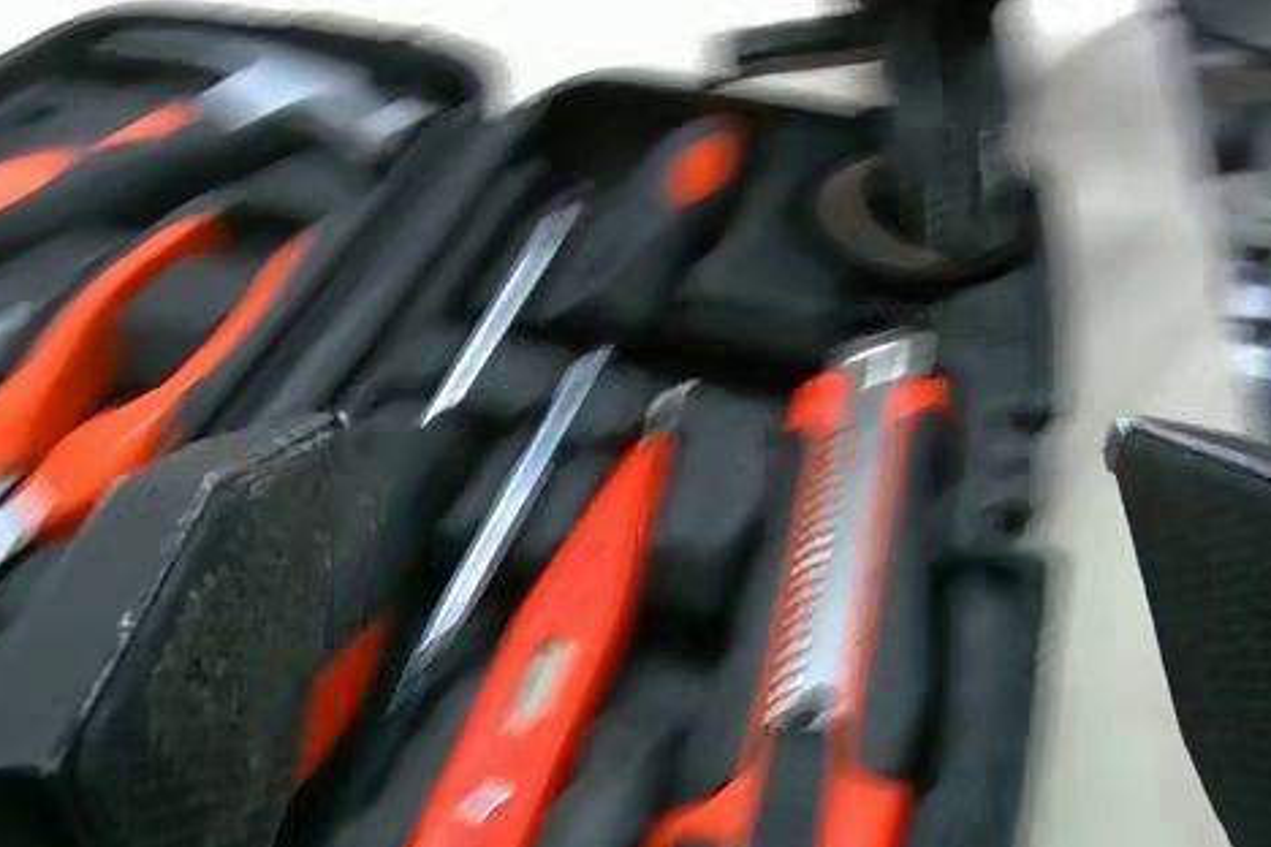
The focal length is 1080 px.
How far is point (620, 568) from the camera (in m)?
0.196
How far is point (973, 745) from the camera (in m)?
0.180
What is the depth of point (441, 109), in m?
0.289
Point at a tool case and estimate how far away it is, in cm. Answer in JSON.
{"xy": [88, 845], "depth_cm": 5.7}
